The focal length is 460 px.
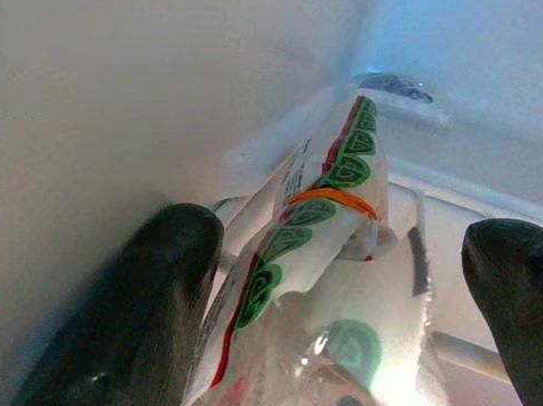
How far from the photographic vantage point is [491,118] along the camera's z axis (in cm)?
28.6

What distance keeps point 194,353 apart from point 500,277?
5.8cm

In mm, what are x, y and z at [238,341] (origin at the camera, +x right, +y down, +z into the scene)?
(-5, 21, 69)

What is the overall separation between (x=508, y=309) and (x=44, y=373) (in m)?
0.077

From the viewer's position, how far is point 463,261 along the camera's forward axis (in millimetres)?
100

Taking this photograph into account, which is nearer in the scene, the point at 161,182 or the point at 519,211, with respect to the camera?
the point at 161,182

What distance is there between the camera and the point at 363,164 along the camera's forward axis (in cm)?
10.5

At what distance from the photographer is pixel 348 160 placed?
4.18 inches

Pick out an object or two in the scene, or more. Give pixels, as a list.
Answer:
- half-cropped plastic bag (323,304)

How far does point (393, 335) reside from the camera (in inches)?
2.49

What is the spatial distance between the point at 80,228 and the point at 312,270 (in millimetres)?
35

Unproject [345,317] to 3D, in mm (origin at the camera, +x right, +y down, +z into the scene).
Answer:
(10, 16, 64)

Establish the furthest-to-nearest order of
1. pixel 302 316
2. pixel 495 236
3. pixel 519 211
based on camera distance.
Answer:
pixel 519 211
pixel 495 236
pixel 302 316

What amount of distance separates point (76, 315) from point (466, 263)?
0.255 feet

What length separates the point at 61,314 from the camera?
0.233 feet

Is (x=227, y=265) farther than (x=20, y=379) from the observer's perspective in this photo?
Yes

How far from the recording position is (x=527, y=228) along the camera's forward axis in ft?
0.280

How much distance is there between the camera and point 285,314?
0.219ft
